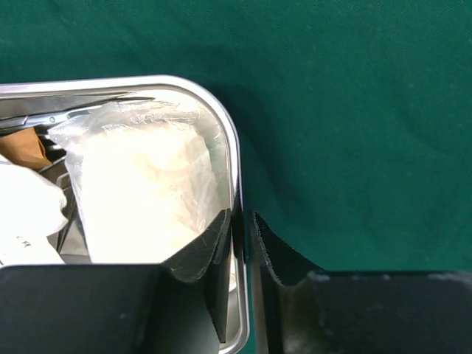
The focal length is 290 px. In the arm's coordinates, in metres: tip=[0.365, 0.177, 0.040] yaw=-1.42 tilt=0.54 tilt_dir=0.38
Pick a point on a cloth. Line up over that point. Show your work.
Cloth: pixel (355, 111)
Where the gripper would land: (239, 216)
Offset right in the picture ≈ 0.055 m
Offset up in the picture ≈ 0.051 m
Picture right, in the arm's axes = (cos(yaw), sin(yaw)) = (cos(-1.42), sin(-1.42)) = (0.150, -0.989)
Picture up, in the arm's axes = (-sin(yaw), cos(yaw)) = (0.989, 0.150)
Move = offset right × picture right + offset up × picture up = 0.055 × (0.150, -0.989) + 0.051 × (0.989, 0.150) = (0.059, -0.047) m
Goal = tip + move = (0.365, 0.177) + (0.059, -0.047) = (0.424, 0.130) m
Distance to move = √(0.059² + (-0.047)²) = 0.075 m
Lined up to begin with (within 0.02 m)? 0.075 ≥ 0.02, so no
